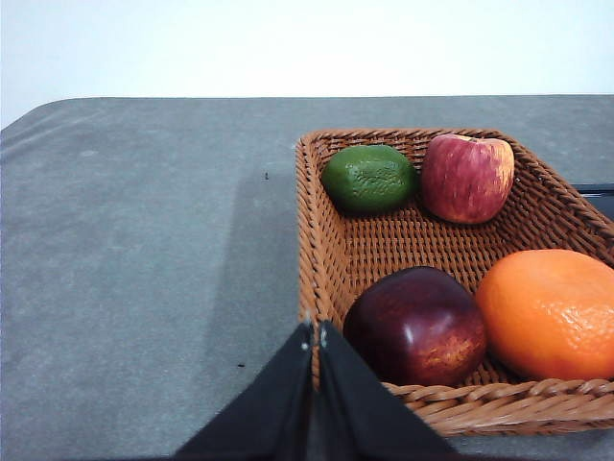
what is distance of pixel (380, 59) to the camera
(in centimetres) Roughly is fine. Approximately 70 cm.
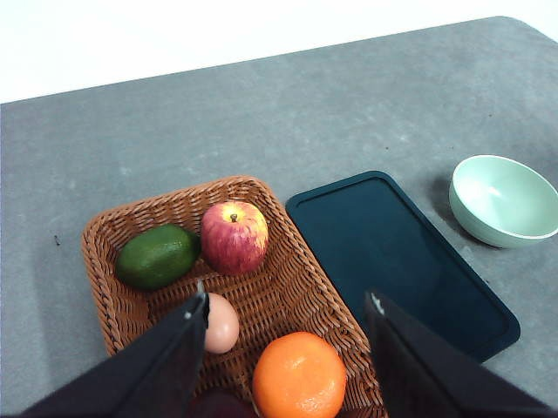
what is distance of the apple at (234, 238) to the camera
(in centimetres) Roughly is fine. Approximately 39 cm.
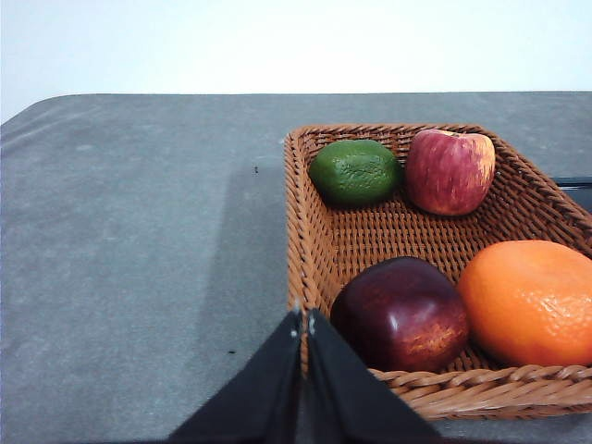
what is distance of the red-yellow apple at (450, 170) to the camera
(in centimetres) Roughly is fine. Approximately 33 cm.
